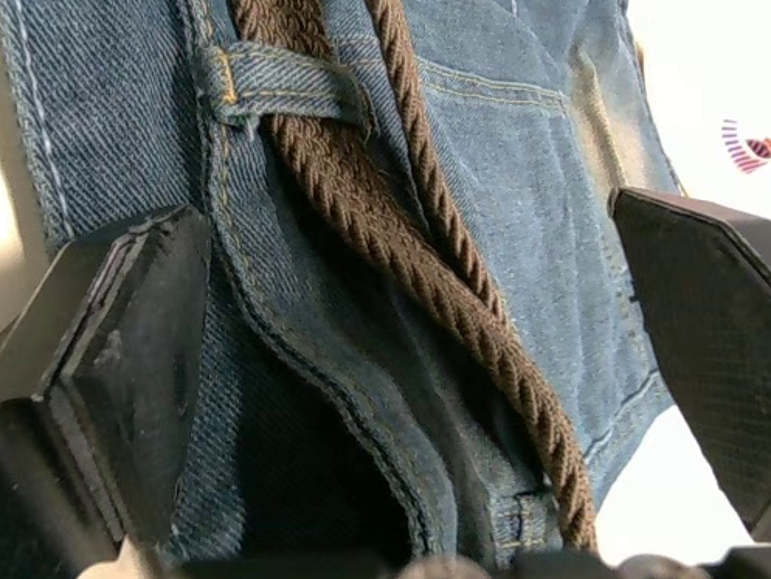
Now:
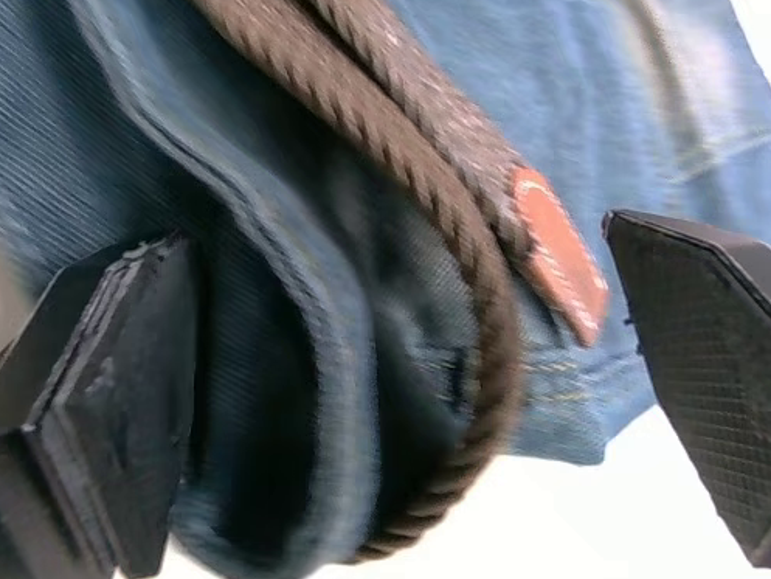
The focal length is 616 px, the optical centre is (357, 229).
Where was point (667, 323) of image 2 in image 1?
on the gripper
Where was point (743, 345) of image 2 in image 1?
on the gripper
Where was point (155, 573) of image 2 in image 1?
on the gripper
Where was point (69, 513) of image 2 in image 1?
on the gripper
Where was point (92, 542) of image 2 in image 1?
on the gripper
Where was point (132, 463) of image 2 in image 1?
on the gripper
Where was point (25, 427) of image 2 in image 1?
on the gripper
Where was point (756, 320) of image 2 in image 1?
on the gripper
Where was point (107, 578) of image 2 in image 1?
on the gripper
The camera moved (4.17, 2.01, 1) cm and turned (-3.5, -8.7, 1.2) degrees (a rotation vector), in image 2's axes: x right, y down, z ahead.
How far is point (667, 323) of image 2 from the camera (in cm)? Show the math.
Same point in image 1: it moves with the camera, so can't triangulate
Depth ≈ 8.4 cm
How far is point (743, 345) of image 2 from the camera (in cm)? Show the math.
Same point in image 1: it moves with the camera, so can't triangulate
Depth ≈ 6.8 cm
